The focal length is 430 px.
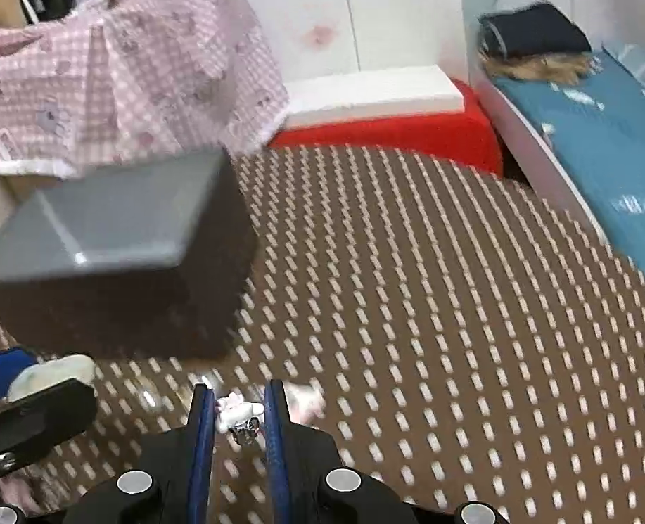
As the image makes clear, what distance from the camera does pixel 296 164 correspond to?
0.33 m

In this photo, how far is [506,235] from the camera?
0.24 meters

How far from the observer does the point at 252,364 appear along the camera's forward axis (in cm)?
20.2

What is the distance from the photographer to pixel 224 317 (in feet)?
0.67

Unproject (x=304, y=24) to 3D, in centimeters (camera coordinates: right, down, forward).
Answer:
(-2.6, -78.2, 128.9)

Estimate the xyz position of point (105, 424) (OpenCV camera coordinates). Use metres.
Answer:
(-0.104, 0.080, 0.183)

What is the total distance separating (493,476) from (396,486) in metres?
0.04

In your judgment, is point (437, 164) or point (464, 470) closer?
point (464, 470)

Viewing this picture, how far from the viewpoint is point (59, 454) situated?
0.562 feet

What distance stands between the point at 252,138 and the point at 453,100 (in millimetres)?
574

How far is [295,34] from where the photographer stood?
1.31m

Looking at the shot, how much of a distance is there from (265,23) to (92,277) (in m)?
1.37

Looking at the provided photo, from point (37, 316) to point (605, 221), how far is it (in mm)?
826

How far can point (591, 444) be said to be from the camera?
0.15m

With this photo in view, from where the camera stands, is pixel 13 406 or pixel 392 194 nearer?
pixel 13 406

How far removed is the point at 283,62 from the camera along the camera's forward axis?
1373 millimetres

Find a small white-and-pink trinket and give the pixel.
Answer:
[237,413]

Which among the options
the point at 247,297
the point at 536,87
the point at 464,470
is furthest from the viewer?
the point at 536,87
